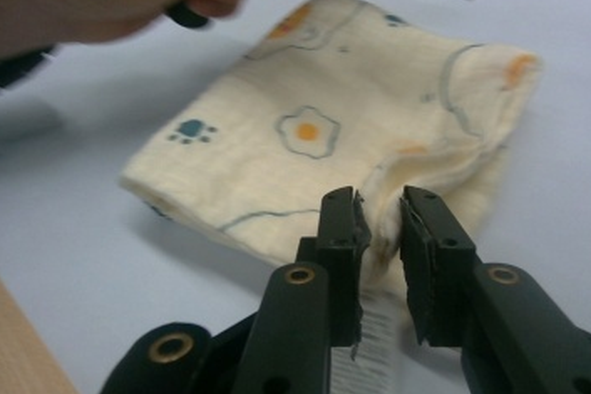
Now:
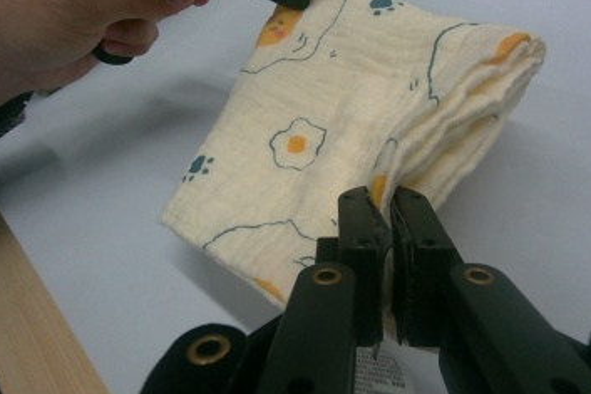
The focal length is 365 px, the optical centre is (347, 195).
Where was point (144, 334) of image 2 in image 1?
[64, 254]
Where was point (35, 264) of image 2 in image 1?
out of view
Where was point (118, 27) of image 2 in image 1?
out of view
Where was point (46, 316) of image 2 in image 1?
out of view
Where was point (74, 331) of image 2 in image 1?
out of view
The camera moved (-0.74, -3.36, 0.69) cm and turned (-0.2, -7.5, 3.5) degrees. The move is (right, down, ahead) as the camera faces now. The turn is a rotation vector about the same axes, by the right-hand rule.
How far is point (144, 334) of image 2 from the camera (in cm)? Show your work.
Match in image 1: (64, 254)
Lens distortion: small
Corrected for the turn = (64, 254) rotated by (0.2, 7.5, -3.5) degrees = (138, 262)
Shift in y = 262 - 334 = -72 px
Pixels from centre = 262 - 195 = 67 px
Depth = (focal length · move down - pixels from centre · move ahead) / shift = (365 · (-3.36) - 67 · 0.69) / (-72) = (-1226.4 - 46.23) / (-72) = -1272.63 / (-72) = 17.7 cm
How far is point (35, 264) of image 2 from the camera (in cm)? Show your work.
Match in image 1: out of view, so can't triangulate
Estimated depth ≈ 22.3 cm
